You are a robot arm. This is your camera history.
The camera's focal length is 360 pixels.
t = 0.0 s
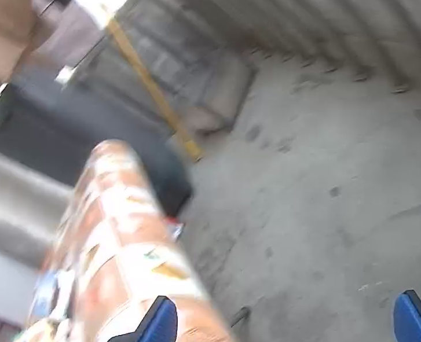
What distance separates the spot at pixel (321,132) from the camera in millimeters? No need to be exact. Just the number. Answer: 944
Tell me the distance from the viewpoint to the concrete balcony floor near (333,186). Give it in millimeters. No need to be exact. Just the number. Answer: 816
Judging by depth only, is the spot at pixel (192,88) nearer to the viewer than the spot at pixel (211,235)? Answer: no
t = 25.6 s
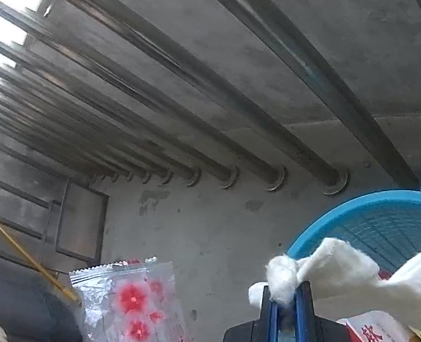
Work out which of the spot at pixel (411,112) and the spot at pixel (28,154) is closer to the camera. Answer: spot at pixel (411,112)
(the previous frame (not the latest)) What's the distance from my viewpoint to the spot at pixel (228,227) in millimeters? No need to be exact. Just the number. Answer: 1070
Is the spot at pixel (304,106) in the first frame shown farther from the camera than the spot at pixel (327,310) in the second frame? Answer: yes
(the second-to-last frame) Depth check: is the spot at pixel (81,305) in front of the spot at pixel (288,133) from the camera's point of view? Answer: yes
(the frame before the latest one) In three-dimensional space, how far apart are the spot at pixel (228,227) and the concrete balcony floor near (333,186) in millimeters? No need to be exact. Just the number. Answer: 374
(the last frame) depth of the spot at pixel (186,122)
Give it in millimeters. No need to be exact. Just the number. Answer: 590
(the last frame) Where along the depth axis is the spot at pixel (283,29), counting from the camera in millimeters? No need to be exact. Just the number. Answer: 287
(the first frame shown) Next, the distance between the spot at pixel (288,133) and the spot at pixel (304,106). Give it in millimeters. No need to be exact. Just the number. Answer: 103
